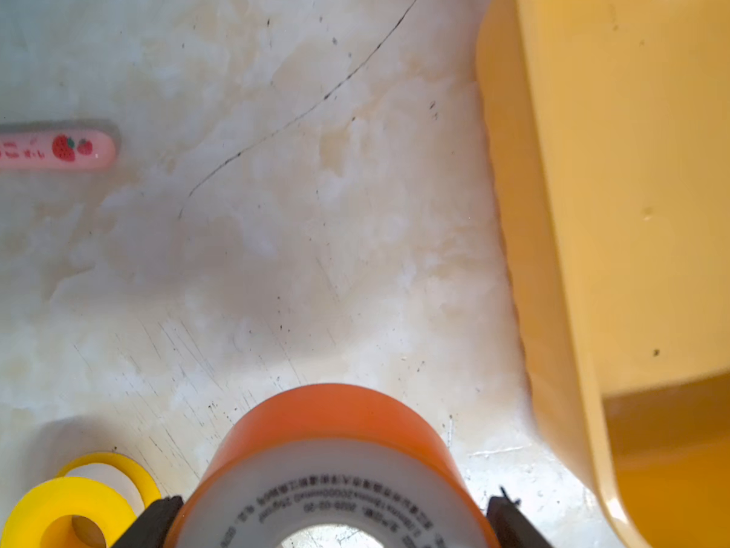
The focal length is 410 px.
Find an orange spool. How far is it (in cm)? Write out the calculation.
Pixel: (330, 453)
Edges: (172, 528), (490, 528)
Span in the image = 490 - 172 = 318 px
True span ≈ 5.8 cm
Distance = focal length · true span / span in the image = 410 · 5.8 / 318 = 7.5 cm
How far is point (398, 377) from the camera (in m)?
0.190
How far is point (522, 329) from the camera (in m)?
0.181
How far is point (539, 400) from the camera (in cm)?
17.7
